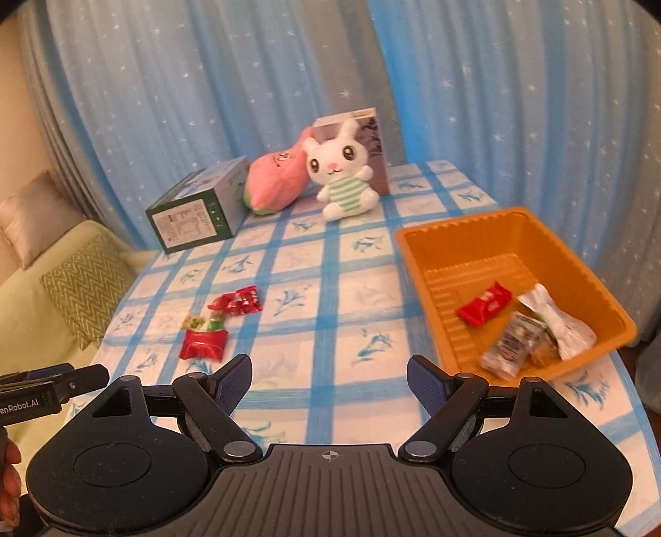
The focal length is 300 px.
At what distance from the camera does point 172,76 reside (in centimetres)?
75.7

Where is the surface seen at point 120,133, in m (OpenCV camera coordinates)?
(-0.905, -0.660, 0.994)

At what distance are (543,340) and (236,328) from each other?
41.5 cm

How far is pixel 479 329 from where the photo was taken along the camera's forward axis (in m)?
0.344

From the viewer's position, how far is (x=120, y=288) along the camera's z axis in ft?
3.864

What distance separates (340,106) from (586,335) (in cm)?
75.3

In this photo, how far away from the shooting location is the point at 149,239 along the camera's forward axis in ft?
4.518

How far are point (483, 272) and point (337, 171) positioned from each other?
12.98 inches

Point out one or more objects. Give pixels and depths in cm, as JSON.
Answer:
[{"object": "orange tray", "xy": [429, 264], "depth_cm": 43.8}, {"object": "white wrapper", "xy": [556, 326], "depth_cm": 28.4}, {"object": "small upright carton", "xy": [374, 149], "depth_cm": 60.4}]

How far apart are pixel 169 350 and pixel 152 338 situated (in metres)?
0.065

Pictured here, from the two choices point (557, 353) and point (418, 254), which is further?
point (418, 254)

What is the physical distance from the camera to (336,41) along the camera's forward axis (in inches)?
23.38

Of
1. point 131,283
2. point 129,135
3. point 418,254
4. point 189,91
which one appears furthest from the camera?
point 131,283

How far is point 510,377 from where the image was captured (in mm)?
268

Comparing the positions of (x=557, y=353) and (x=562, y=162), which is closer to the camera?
(x=557, y=353)

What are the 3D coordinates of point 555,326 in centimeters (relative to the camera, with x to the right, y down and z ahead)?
(26.1, 4.6, 28.5)

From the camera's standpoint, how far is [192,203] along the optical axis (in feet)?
2.083

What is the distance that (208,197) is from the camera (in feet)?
2.055
